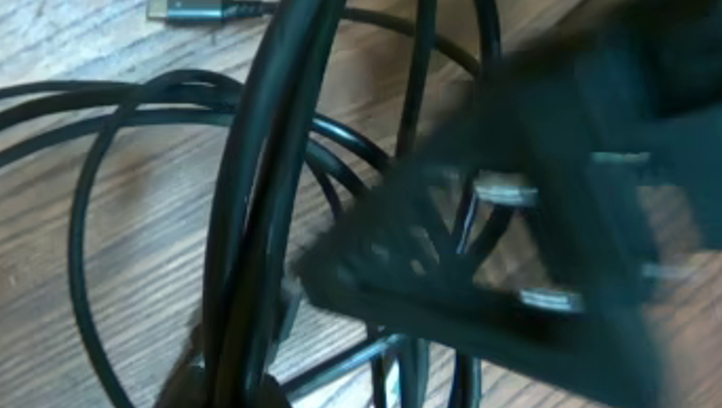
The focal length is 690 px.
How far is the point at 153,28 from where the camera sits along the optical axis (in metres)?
0.25

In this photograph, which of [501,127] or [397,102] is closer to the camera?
[501,127]

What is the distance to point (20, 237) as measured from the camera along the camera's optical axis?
0.767 feet

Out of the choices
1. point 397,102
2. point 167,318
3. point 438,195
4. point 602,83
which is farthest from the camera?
point 397,102

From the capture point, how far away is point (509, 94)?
11.9cm

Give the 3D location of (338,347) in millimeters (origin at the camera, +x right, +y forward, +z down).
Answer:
(-10, 287, 58)

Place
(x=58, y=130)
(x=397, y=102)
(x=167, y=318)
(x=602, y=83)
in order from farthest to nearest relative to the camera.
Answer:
(x=397, y=102) → (x=167, y=318) → (x=58, y=130) → (x=602, y=83)

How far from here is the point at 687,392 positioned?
14.09 inches

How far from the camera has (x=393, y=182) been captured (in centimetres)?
14.5

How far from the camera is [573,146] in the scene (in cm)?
11.8

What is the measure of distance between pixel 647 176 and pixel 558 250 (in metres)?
0.02

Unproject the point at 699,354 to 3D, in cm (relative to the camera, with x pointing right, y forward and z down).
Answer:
(15.7, 36.0, 7.0)

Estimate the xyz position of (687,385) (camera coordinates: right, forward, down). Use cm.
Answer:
(15.0, 35.8, 8.4)

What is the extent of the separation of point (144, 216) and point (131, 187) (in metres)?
0.01

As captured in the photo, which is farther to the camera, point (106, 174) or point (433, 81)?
point (433, 81)

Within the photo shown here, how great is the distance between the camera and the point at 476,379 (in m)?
0.30

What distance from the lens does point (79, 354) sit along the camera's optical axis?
0.807 feet

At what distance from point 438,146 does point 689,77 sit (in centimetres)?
4.2

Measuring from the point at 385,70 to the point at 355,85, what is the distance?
1.4cm

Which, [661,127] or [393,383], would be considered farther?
[393,383]

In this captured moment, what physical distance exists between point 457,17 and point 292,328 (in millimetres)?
146

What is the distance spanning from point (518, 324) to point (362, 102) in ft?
0.52

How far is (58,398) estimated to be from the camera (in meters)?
0.24
